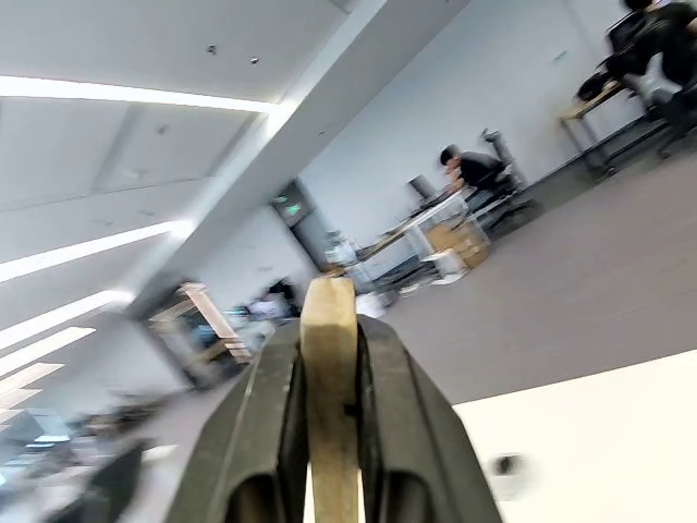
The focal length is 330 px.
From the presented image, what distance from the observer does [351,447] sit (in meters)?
0.085

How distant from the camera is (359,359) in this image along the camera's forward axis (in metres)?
0.080

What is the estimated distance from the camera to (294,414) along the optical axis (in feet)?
0.220

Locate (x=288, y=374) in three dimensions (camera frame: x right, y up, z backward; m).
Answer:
(-0.012, -0.018, -0.072)

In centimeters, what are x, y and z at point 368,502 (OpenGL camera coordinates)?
(0.5, -4.0, -6.2)

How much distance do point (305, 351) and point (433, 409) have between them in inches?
1.22

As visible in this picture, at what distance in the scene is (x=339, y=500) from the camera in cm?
9.3

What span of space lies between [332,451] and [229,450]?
0.036 m

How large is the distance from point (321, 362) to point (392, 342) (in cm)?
1.8

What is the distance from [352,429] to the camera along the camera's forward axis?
83 millimetres

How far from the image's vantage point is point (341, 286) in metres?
0.095

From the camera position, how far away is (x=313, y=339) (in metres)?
0.076

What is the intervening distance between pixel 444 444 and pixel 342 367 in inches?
1.12

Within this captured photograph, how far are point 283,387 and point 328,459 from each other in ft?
0.107

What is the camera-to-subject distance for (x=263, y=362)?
7.5 cm

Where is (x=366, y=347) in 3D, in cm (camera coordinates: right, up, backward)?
(0.6, -1.3, -7.9)

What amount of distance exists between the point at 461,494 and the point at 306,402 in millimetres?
40

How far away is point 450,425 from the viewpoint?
6.1cm
